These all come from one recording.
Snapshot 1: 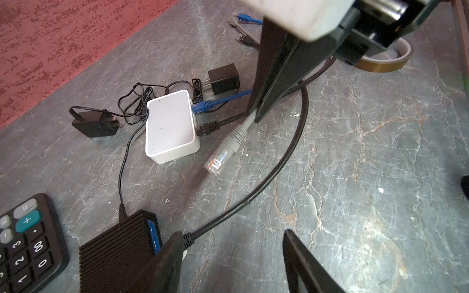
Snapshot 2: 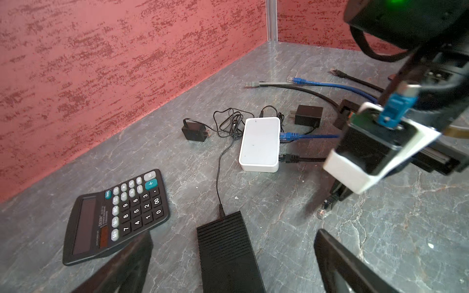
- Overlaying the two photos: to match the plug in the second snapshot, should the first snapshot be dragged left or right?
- right
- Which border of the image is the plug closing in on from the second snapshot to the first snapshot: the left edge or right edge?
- left edge
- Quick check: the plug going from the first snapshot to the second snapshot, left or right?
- right
